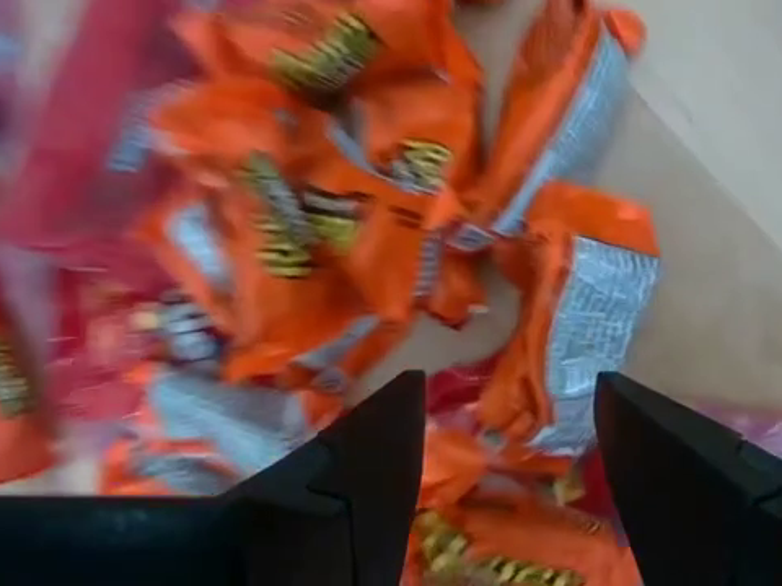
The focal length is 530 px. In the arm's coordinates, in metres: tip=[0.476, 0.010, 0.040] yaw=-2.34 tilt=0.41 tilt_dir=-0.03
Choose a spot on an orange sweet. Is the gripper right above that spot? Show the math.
Orange sweet: pixel (567, 334)
Spot straight below the gripper: (530, 369)
Gap right in the picture ≈ 0.009 m
Gap up in the picture ≈ 0.008 m
Picture right, in the arm's axes = (cos(yaw), sin(yaw)) = (cos(-2.34), sin(-2.34)) = (-0.696, -0.718)
Picture up, in the arm's axes = (-sin(yaw), cos(yaw)) = (0.718, -0.696)
Move = gap right * picture right + gap up * picture up = 0.009 * (-0.696, -0.718) + 0.008 * (0.718, -0.696) = (-0.001, -0.012) m
Target = tip + move = (0.476, 0.010) + (-0.001, -0.012) = (0.475, -0.002) m
Length of the move = sqrt((-0.001)^2 + (-0.012)^2) = 0.012 m
Lined up (within 0.02 m)? 0.012 < 0.02, so yes
